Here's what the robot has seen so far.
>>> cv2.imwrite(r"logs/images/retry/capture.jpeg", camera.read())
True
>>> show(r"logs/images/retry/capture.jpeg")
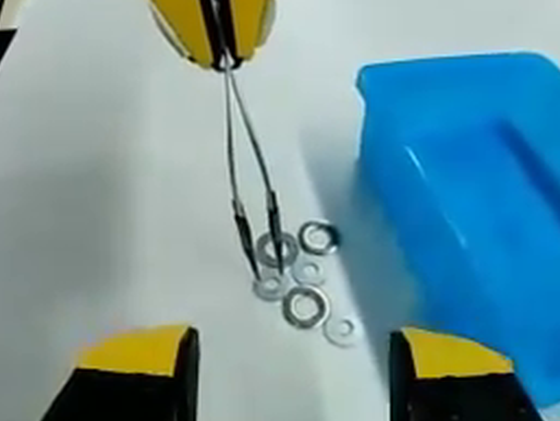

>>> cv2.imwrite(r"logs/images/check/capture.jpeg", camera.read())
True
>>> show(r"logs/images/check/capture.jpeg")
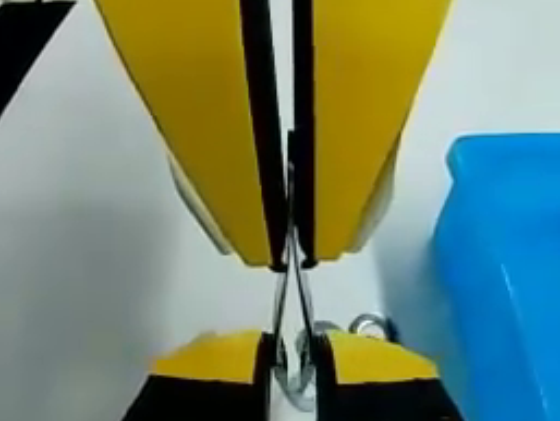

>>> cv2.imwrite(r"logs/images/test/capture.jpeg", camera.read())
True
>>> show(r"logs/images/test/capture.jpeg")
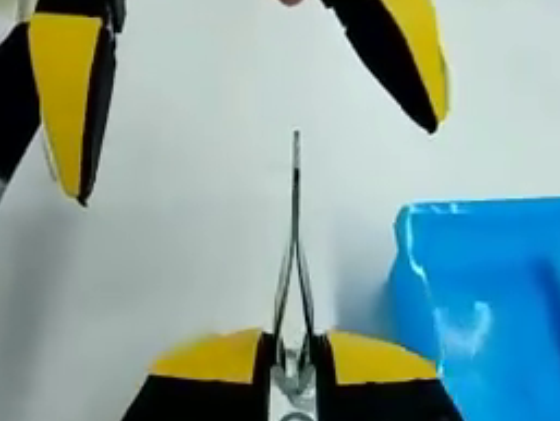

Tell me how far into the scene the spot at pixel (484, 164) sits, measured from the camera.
approx. 0.306 metres
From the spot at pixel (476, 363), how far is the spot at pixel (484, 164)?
approx. 0.154 metres
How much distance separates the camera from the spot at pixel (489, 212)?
approx. 0.211 metres
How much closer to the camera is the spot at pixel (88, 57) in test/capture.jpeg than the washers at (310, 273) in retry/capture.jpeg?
0.091 metres
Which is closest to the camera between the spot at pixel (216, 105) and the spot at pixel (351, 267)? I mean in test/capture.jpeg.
the spot at pixel (351, 267)
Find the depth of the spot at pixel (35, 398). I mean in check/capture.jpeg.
approx. 0.149 metres
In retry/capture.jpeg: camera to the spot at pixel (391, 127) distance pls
approx. 0.186 metres
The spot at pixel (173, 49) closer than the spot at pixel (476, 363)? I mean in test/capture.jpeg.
nope
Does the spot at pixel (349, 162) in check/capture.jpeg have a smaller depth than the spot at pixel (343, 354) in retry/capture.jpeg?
yep
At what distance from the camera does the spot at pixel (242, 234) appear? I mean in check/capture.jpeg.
approx. 0.064 metres
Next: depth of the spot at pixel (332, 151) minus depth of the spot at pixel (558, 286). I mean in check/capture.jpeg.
approx. -0.122 metres
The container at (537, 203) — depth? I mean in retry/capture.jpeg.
approx. 0.220 metres
